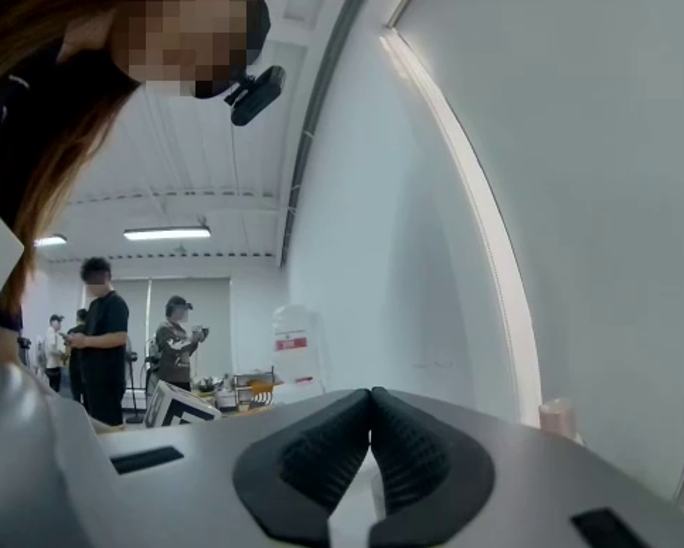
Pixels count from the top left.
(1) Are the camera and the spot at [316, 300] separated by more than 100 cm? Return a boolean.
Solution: true
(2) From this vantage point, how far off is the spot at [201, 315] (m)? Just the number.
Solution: 4.299
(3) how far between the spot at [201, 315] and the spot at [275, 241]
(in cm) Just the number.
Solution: 231.4
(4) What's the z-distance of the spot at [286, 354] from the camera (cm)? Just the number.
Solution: 128.2
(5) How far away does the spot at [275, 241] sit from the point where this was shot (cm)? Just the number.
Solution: 423.5
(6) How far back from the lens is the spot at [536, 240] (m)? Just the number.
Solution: 0.323
